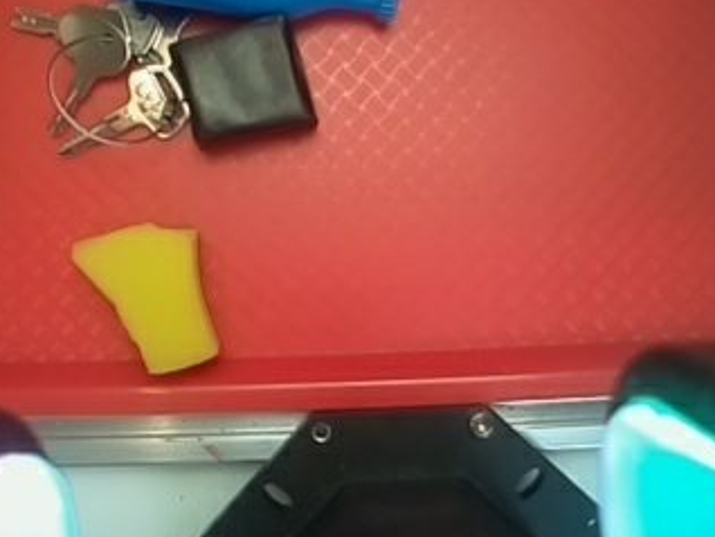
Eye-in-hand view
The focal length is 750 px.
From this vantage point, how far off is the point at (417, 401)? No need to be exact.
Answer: roughly 11 inches
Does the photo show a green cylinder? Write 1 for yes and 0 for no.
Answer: 0
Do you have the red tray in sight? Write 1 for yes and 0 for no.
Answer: 1
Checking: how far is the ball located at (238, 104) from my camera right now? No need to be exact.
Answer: no ball in view
